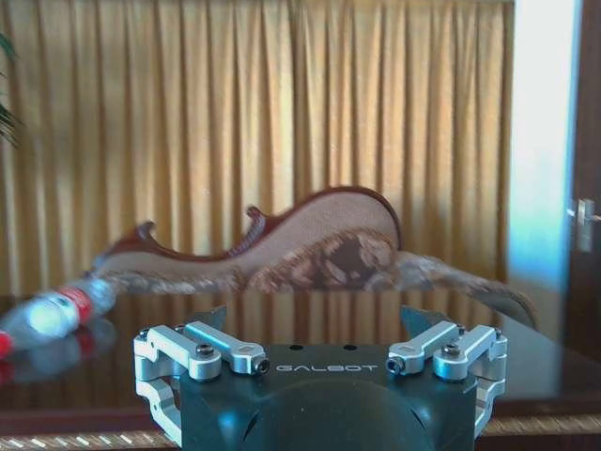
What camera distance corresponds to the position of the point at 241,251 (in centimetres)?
197.2

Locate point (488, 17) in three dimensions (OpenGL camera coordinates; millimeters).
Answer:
(1330, 1466, -2537)

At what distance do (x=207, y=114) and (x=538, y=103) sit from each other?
1944 millimetres

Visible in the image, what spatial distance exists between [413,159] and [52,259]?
2541 millimetres

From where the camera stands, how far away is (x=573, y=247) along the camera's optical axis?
171.0 centimetres

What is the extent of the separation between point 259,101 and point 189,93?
0.465 metres

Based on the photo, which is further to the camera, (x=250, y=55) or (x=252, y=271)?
(x=250, y=55)

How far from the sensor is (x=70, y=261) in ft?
8.063

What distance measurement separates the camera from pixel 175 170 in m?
2.446

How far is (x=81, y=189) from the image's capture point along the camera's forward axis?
95.14 inches

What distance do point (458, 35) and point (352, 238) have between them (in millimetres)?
1811

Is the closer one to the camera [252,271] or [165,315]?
[165,315]

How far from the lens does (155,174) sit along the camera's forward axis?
2437 millimetres

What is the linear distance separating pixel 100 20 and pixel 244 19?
36.31 inches

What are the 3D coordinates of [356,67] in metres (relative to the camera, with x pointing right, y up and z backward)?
(0.404, 1.101, -2.507)

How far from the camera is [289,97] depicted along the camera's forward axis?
2.427 m

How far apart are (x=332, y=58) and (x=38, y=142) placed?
2.014 metres

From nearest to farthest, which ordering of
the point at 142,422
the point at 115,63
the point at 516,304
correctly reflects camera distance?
1. the point at 142,422
2. the point at 516,304
3. the point at 115,63

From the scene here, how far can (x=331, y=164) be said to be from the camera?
8.377ft

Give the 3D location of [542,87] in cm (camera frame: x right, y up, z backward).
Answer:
(127.9, 73.3, -190.7)

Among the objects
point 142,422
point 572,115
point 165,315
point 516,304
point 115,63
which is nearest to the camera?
point 142,422

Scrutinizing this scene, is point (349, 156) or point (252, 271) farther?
point (349, 156)

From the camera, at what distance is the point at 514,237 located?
2161mm
